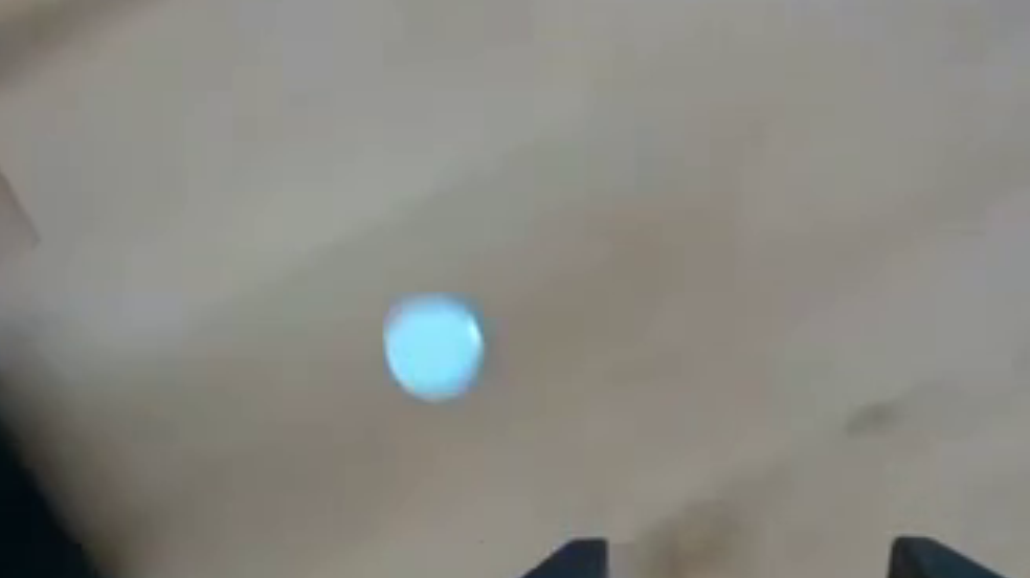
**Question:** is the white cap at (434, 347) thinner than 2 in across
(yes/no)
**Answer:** Yes

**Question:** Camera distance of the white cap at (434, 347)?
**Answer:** 11.7 in

